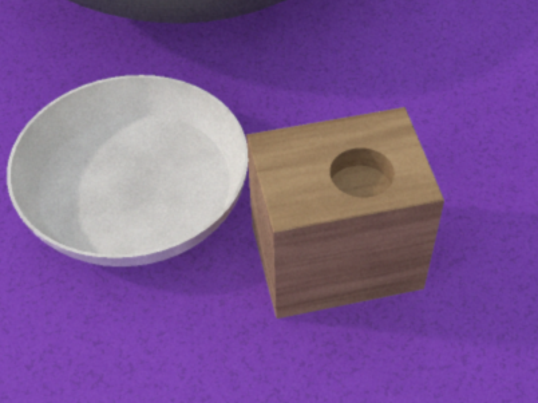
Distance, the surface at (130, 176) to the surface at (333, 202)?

12 cm

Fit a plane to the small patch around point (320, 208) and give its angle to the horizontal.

0°

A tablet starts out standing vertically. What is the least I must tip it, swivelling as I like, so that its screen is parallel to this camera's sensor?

51°

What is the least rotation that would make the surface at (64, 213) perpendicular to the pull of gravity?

0°

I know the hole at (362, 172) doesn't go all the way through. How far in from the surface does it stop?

1 cm

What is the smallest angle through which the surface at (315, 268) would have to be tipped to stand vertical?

0°

